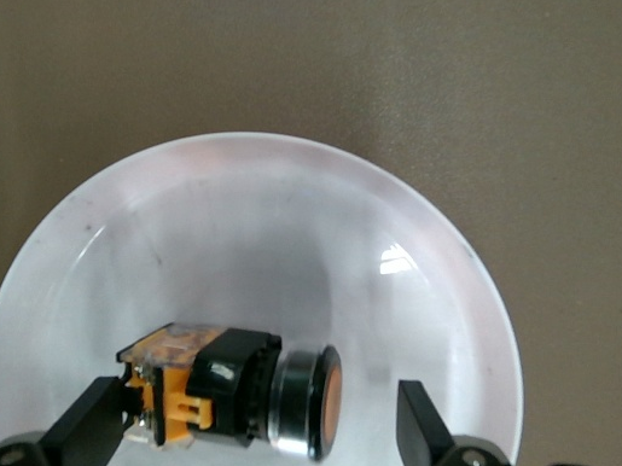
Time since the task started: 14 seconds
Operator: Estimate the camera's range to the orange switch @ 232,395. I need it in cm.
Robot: Approx. 13.4 centimeters
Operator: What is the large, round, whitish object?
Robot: A plate
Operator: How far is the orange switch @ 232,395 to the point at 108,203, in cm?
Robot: Approx. 7.8 centimeters
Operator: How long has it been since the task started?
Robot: 14 seconds
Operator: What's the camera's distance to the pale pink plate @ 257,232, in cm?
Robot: Approx. 16.8 centimeters
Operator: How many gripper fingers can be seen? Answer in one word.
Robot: Two
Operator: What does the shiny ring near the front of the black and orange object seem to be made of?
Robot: It seems to be made of metal.
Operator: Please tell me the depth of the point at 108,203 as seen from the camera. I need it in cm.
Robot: Approx. 15.9 centimeters
